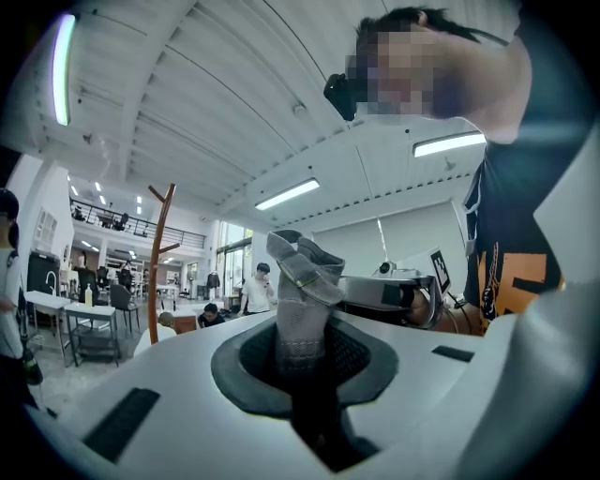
Tell me whether the cap at pixel [302, 302] is closer to the camera than the spot at pixel [261, 241]. Answer yes or no.
Answer:
yes
Quick one: the spot at pixel [289, 322] or the spot at pixel [202, 247], which is farther out from the camera?
Answer:
the spot at pixel [202, 247]
Work out how far the spot at pixel [373, 253] is from the camera's viewpoint. In metres, please. Roughly is fine.
Answer:
3.1 m
The spot at pixel [336, 125] or the spot at pixel [268, 169], farther from camera?
Answer:
the spot at pixel [268, 169]
